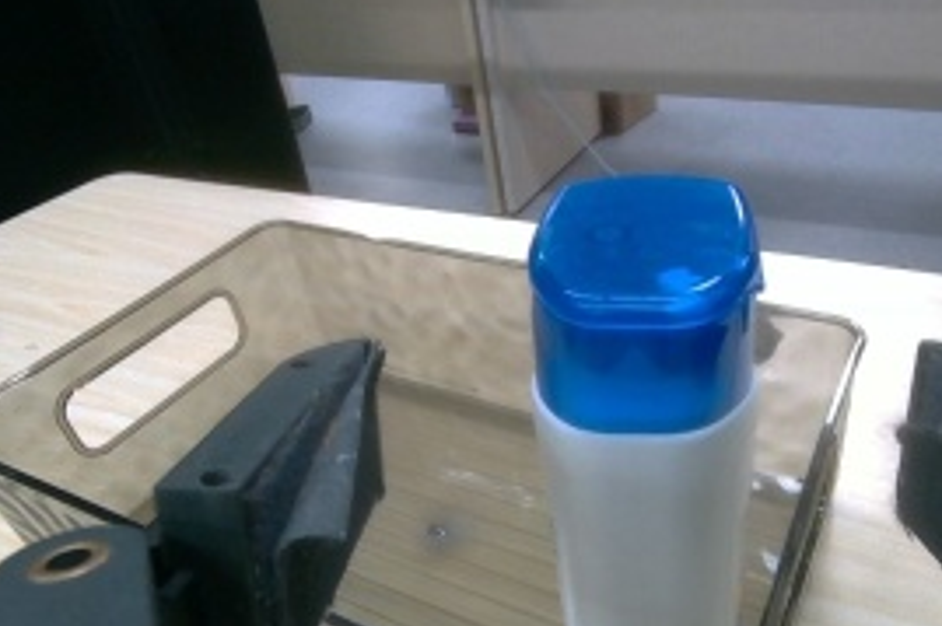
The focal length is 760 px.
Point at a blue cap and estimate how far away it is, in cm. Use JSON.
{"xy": [646, 260], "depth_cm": 10.0}
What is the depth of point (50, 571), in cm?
6.0
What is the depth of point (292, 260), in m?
0.352
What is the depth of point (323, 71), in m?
1.832
